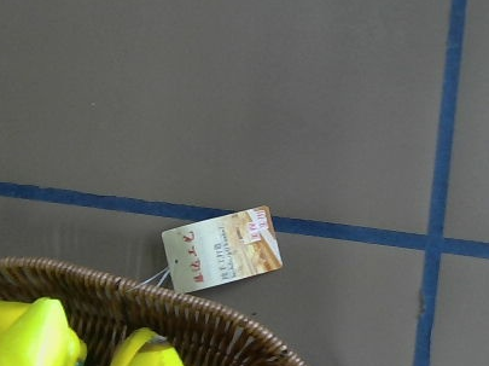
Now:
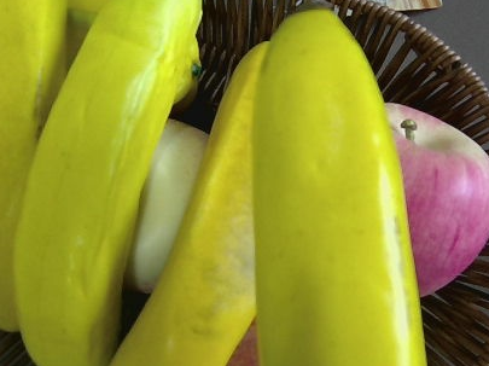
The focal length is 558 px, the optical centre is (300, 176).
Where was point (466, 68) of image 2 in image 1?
[292, 355]
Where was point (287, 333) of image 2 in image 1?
out of view
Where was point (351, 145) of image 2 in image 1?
out of view
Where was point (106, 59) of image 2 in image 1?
out of view
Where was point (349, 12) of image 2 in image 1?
[197, 310]
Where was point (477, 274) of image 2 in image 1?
out of view
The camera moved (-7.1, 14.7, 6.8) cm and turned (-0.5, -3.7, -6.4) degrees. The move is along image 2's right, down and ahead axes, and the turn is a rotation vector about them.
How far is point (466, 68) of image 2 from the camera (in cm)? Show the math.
In image 1: (292, 355)
Lens distortion: small
Corrected for the turn = (292, 355) rotated by (0.5, 3.7, 6.4) degrees = (308, 350)
Parallax in y = 350 - 68 = 282 px
Pixels from centre = 350 - 176 = 174 px
Depth = (focal length * move down - pixels from centre * move ahead) / parallax = (558 * 14.7 - 174 * 6.8) / 282 = (8202.6 - 1183.2) / 282 = 7019.4 / 282 = 24.9 cm
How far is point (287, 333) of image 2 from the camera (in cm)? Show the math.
In image 1: out of view, so can't triangulate
Depth: about 11.9 cm
